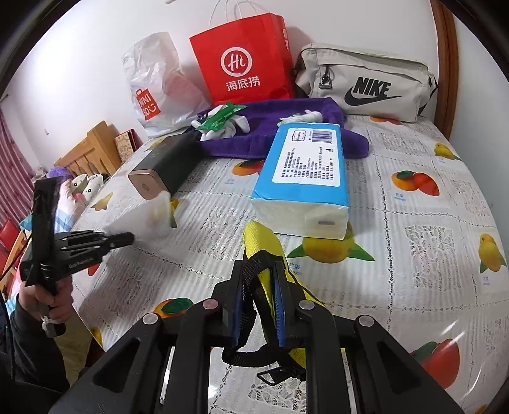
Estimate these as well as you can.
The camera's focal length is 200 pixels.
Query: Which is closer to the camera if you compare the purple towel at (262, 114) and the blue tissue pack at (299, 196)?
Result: Closer: the blue tissue pack
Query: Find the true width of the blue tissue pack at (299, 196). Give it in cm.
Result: Looks like 8.5 centimetres.
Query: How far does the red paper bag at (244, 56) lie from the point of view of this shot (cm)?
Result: It's 36.0 centimetres away.
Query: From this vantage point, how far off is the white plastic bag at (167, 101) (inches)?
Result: Close to 16.8 inches.
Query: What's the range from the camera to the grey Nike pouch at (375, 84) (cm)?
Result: Looks like 30.5 centimetres.
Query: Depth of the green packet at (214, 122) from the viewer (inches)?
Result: I'd say 13.6 inches.
